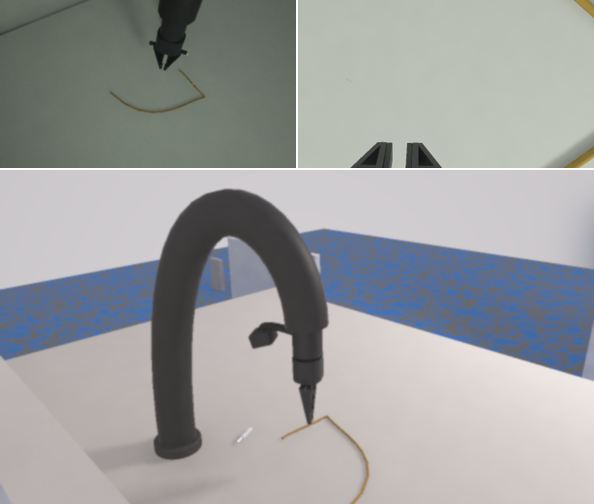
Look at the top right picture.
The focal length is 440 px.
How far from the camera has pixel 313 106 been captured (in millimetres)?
233

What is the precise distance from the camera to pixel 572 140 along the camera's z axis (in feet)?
0.819

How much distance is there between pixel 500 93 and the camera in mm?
237

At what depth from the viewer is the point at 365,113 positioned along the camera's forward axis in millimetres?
236

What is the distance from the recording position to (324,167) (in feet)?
0.805

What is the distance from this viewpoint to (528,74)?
235 mm

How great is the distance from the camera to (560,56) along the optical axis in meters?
0.233

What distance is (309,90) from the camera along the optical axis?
0.230 metres
